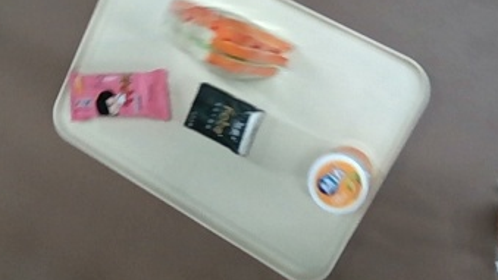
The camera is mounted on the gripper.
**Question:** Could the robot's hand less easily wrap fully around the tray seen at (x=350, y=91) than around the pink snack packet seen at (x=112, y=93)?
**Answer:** yes

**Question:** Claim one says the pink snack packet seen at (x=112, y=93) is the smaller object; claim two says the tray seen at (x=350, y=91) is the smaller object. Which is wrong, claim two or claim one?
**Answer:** claim two

